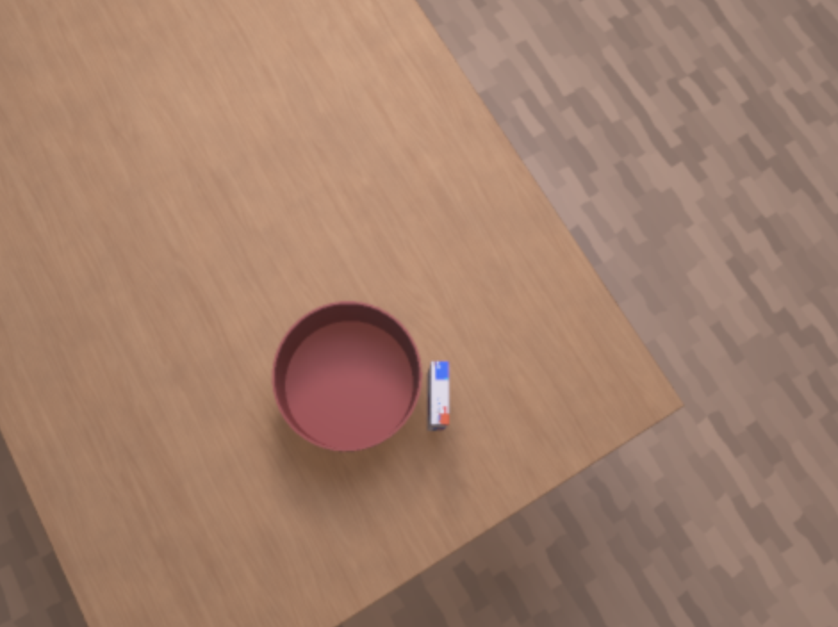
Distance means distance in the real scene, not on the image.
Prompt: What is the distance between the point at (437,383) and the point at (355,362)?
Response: 0.155m

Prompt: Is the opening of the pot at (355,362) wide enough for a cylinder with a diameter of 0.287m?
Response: No

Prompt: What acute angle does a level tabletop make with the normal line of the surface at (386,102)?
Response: 90°

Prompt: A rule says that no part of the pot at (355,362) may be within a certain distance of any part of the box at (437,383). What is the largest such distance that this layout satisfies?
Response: 0.011m

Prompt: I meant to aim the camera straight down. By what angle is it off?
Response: 13°

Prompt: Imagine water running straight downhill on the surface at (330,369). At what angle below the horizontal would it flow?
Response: 0°

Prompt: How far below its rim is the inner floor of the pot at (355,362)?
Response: 0.089m

